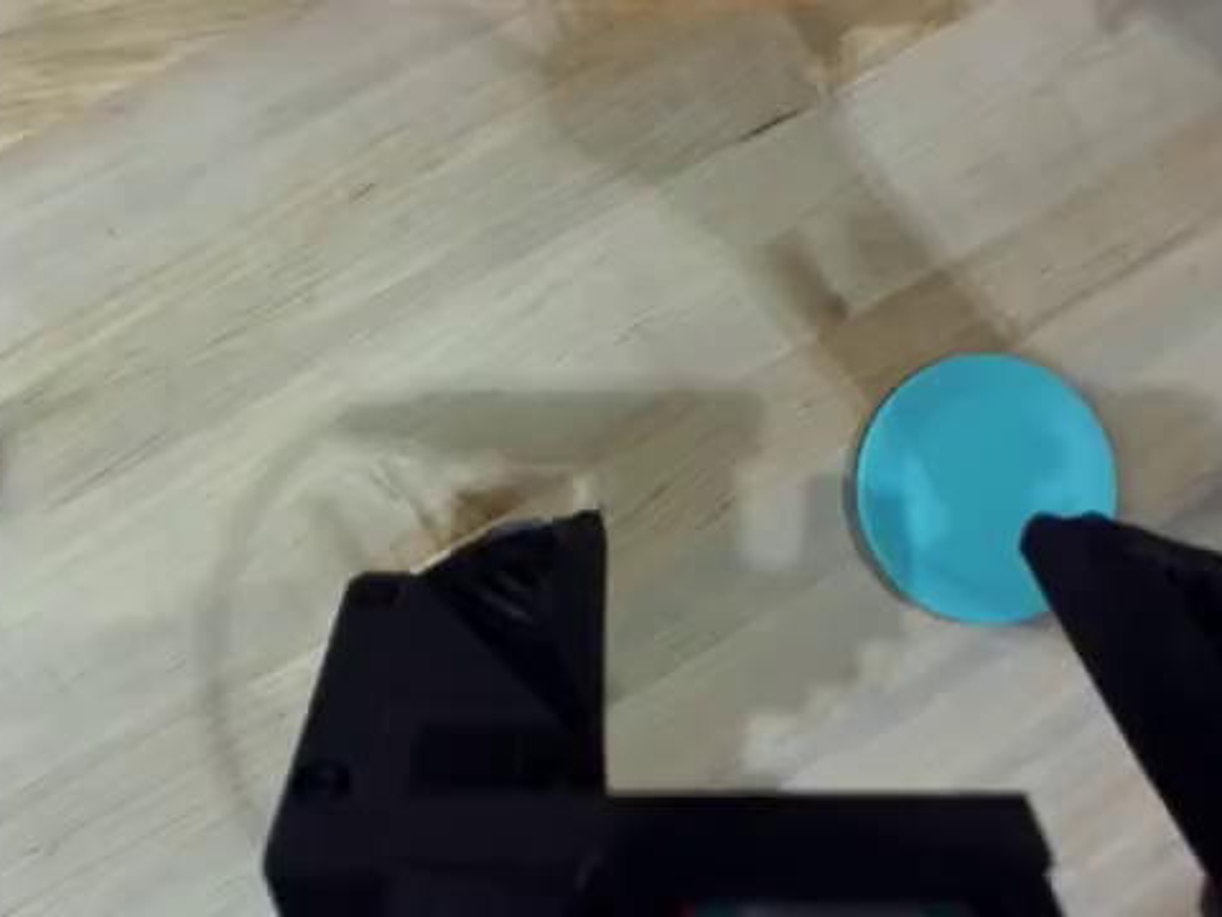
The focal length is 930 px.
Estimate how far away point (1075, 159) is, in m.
0.415
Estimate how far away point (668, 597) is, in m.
0.391
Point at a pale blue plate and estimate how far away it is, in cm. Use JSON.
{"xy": [983, 454], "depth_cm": 40.1}
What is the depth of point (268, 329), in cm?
38.1
